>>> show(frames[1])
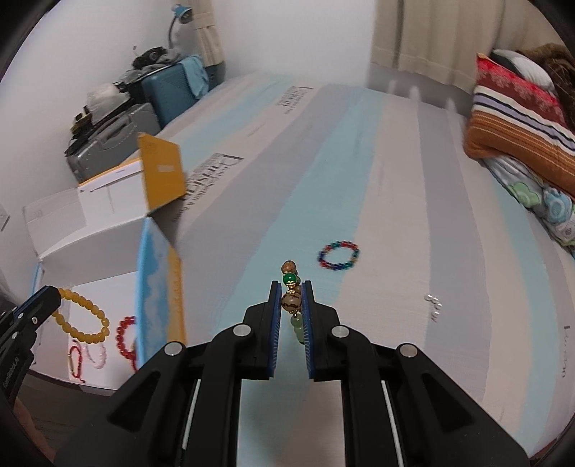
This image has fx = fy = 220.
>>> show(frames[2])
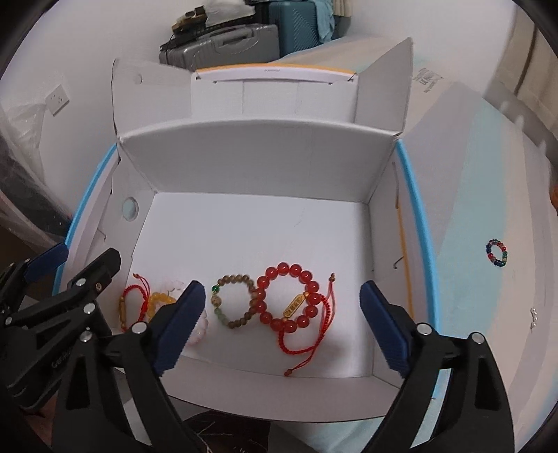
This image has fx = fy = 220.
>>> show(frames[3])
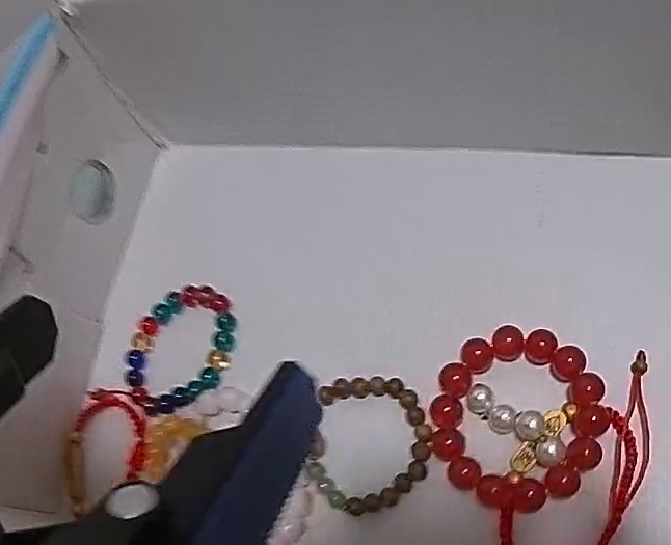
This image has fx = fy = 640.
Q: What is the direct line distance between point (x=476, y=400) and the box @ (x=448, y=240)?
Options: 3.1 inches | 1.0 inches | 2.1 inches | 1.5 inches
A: 3.1 inches
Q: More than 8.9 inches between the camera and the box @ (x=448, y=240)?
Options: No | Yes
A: Yes
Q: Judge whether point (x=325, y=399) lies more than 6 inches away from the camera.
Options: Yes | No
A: Yes
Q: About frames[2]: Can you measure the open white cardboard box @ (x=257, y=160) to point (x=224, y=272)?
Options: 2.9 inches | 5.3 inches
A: 5.3 inches
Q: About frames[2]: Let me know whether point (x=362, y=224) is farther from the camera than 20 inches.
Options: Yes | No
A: No
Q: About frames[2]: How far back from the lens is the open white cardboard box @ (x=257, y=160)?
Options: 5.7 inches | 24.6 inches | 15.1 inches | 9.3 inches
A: 9.3 inches
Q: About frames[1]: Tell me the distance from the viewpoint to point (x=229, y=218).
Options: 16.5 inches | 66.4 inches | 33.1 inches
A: 16.5 inches
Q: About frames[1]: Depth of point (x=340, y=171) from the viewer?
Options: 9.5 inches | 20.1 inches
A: 20.1 inches
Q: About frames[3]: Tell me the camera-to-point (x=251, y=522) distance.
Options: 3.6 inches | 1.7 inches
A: 3.6 inches
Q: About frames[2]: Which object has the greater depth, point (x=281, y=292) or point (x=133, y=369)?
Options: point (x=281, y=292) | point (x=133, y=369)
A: point (x=281, y=292)
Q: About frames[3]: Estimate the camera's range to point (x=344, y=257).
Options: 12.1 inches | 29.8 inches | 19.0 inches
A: 12.1 inches
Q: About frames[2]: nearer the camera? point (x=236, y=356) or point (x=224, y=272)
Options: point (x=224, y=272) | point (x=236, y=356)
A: point (x=236, y=356)
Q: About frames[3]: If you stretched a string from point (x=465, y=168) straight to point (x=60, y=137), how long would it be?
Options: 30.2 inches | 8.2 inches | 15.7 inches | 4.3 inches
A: 8.2 inches
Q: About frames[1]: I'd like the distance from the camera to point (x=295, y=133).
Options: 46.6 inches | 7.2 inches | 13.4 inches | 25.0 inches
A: 25.0 inches
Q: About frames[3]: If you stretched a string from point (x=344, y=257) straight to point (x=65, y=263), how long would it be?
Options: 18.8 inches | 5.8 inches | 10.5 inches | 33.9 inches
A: 5.8 inches
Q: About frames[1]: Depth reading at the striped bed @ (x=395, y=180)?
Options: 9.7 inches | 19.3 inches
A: 19.3 inches
